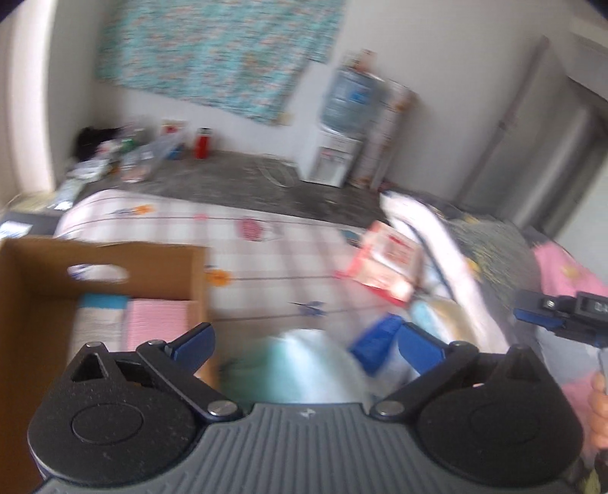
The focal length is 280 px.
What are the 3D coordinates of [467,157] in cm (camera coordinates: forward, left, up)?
(198.1, -131.5, 84.6)

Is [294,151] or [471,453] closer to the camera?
[471,453]

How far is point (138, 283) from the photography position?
0.30 meters

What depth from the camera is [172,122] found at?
143.7 centimetres

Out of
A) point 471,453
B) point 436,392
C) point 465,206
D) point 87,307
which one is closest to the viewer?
point 471,453

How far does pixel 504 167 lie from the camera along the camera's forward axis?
6.854ft

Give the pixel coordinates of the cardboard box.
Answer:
(42, 304)

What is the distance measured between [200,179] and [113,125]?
0.76 m

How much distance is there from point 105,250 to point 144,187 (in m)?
1.17

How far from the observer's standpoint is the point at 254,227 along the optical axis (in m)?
0.52

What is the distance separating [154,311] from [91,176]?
4.241ft

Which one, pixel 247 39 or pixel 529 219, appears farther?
pixel 529 219

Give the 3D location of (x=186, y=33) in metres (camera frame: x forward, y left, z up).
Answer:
(1.069, 0.658, 1.223)

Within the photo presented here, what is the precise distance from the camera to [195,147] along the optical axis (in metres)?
1.56

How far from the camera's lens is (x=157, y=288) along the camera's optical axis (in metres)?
0.31

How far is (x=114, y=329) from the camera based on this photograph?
10.63 inches

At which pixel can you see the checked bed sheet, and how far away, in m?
[289,266], 0.482 m

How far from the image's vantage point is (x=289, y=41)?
4.109 ft

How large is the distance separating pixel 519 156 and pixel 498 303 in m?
2.49
